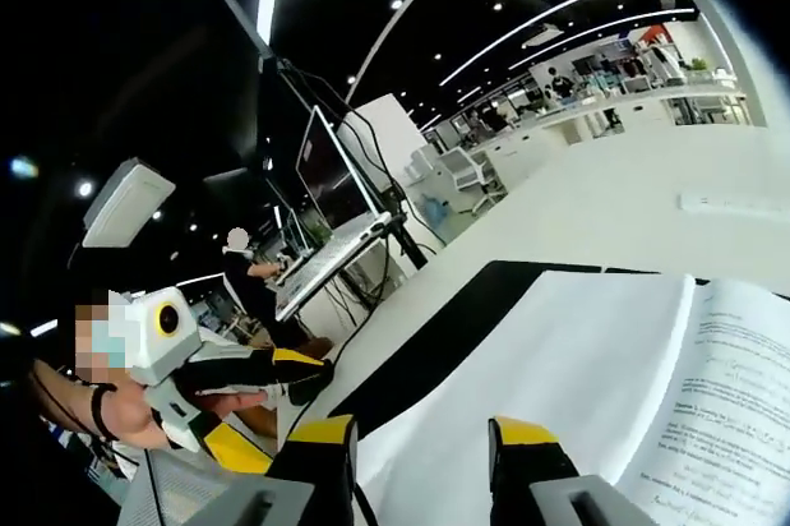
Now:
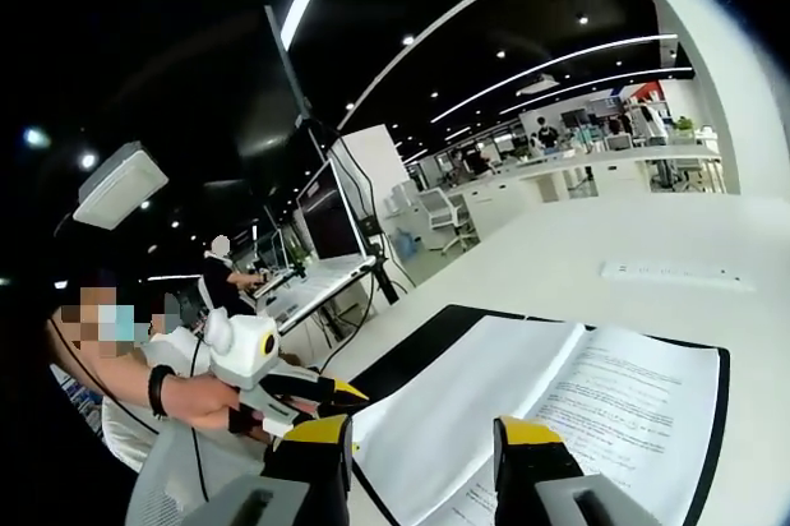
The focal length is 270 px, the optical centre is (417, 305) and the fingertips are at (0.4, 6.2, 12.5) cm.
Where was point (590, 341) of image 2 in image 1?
[710, 303]
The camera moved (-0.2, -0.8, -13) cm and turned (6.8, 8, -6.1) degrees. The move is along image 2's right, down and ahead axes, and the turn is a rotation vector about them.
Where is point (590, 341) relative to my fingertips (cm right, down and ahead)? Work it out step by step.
Match in image 1: (710, 303)
Lens distortion: too large to triangulate
Depth by eye ≈ 26.1 cm
Right of the camera ≈ 19.7 cm
Down from the camera ≈ 4.1 cm
From the fingertips = (right, down, depth) - fingertips = (19.7, 4.1, 26.1) - (0.4, 6.2, 12.5) = (19.3, -2.1, 13.6) cm
Would the fingertips close on that exact spot? no
